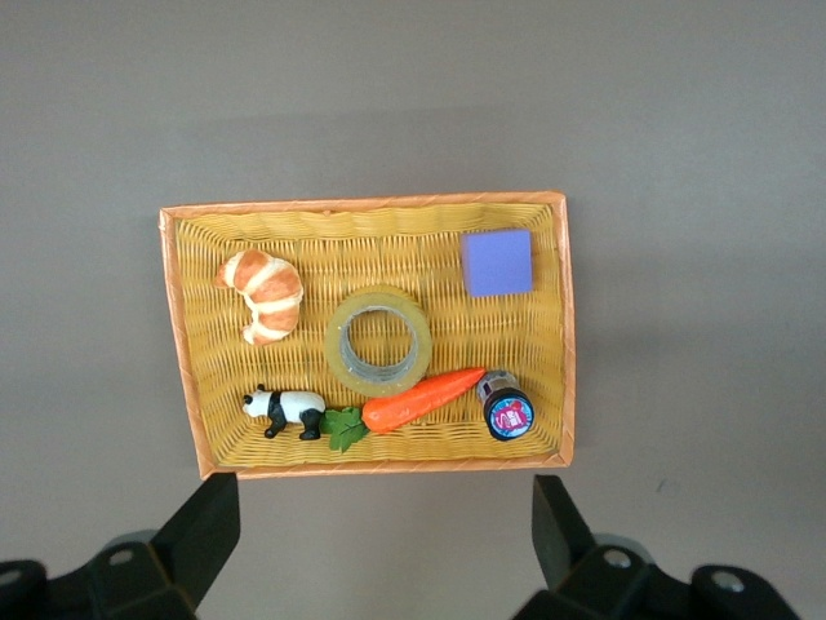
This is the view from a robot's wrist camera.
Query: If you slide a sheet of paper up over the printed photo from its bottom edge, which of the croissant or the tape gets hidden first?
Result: the tape
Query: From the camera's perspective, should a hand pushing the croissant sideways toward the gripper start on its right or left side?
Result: left
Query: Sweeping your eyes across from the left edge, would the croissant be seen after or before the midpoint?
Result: before
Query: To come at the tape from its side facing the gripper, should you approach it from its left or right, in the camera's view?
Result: right
